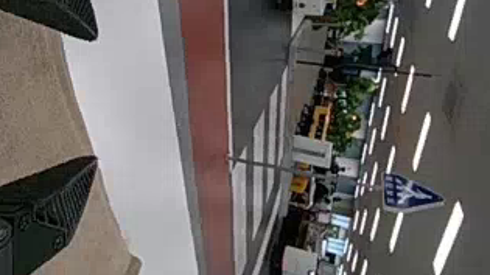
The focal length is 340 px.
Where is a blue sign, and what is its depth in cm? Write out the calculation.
Location: (408, 196)
Opposite edges: (383, 193), (436, 193)
Span in pixels = 436 - 383 = 53 px
Real span ≈ 45.1 cm
Distance from the camera = focal length · real span / span in pixels = 340 · 45.1 / 53 = 289.3 cm
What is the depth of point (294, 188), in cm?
878.6
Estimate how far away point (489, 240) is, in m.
3.530
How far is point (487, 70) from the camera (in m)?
4.113
